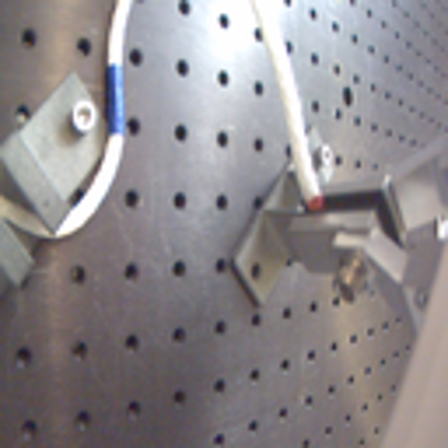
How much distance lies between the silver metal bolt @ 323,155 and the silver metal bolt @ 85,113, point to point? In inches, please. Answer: 5.7
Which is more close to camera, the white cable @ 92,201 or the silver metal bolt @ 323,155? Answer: white cable
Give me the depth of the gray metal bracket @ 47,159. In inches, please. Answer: 5.2
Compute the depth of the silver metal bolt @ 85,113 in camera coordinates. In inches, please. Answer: 5.5
